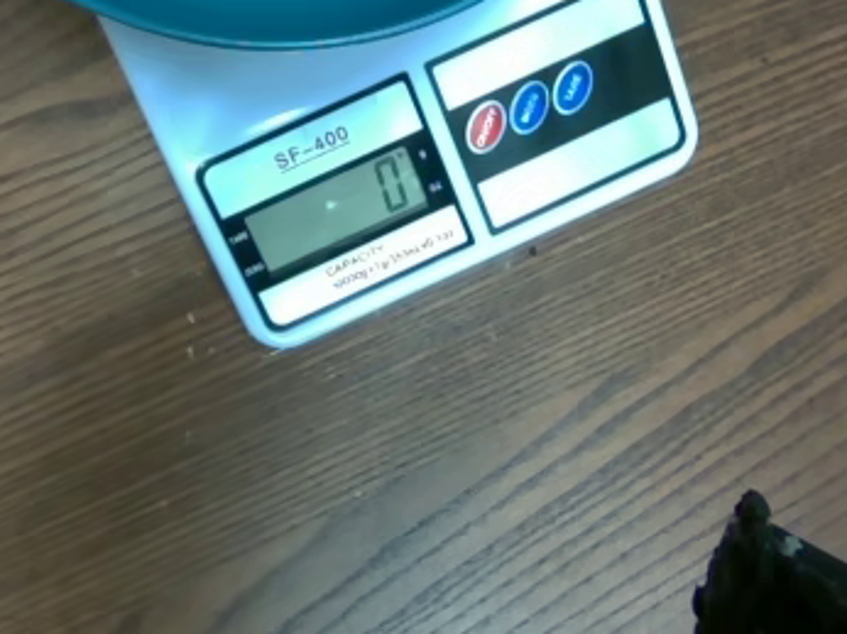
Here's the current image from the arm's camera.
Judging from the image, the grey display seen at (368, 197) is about 5.1 centimeters long.
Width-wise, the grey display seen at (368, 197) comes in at 1.8 centimeters.
